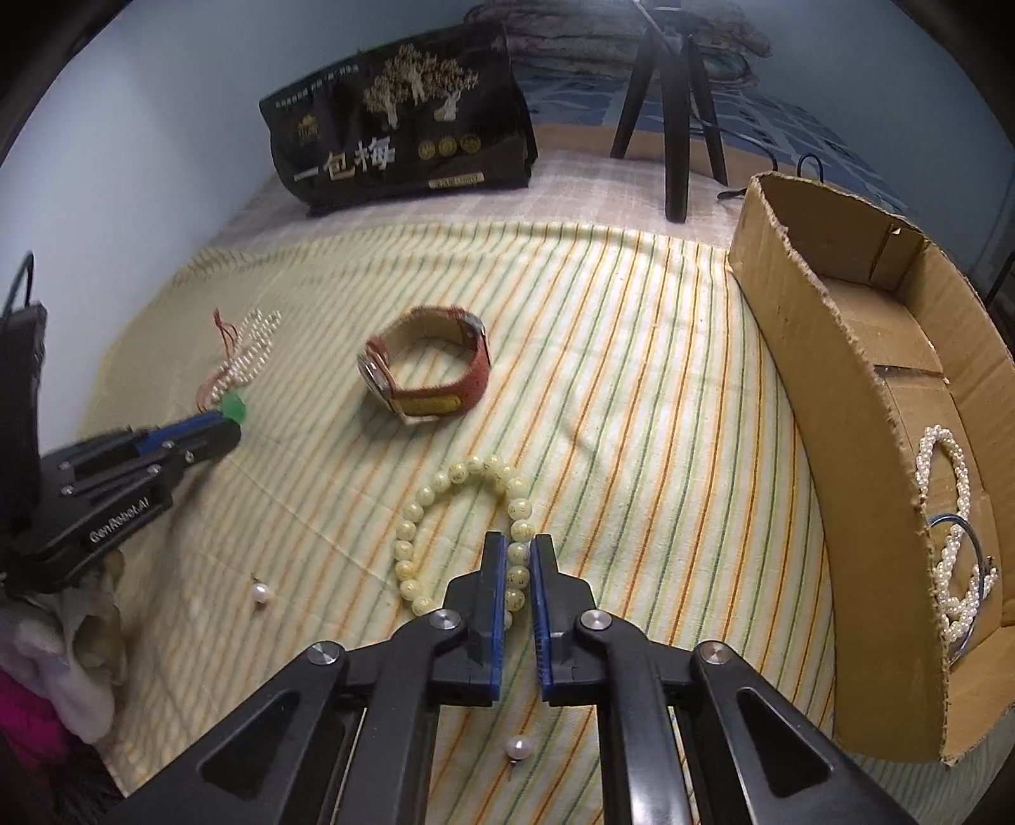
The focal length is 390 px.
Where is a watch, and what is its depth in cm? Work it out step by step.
Location: (452, 325)
Edges: (360, 373), (488, 352)
Apparent size = sqrt((488 - 360)^2 + (373 - 352)^2) = 130 px
Actual size ≈ 5.5 cm
Depth = focal length * actual size / apparent size = 390 * 5.5 / 130 = 16.5 cm
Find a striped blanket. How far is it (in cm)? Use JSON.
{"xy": [635, 393], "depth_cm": 15.9}
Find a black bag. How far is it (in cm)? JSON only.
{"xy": [424, 113], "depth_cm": 22.1}
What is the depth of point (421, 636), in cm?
7.0
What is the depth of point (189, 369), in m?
0.22
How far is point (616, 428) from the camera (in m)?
0.15
